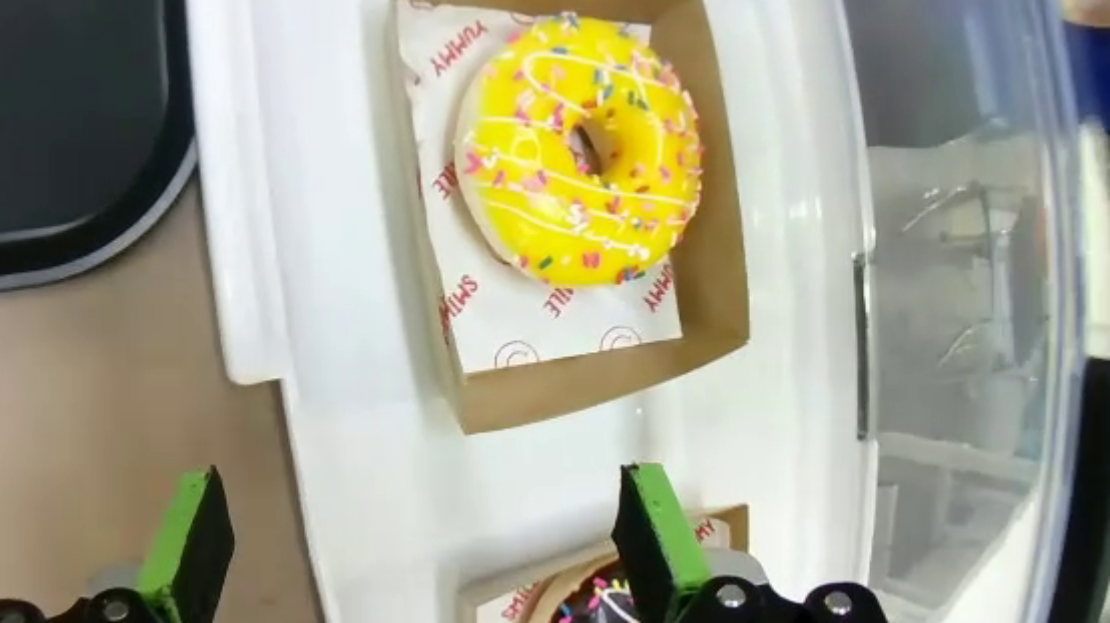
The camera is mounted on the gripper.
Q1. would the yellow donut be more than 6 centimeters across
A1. Yes

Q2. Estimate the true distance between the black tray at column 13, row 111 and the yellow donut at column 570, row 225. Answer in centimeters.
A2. 17.8

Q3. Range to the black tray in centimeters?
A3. 18.6

